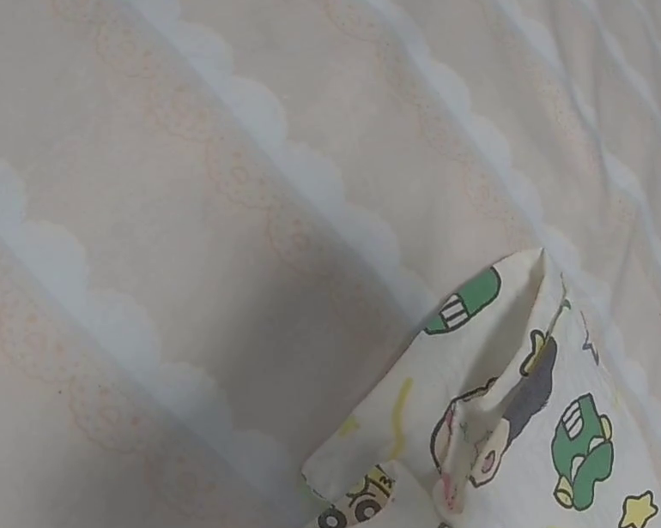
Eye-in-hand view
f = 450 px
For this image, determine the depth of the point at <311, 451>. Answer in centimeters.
The point at <311, 451> sits about 13.2 centimeters away.
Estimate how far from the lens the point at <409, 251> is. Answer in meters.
0.162 meters from the camera.
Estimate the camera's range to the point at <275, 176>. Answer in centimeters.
Looks like 15.3 centimeters.
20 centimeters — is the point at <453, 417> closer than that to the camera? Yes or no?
yes
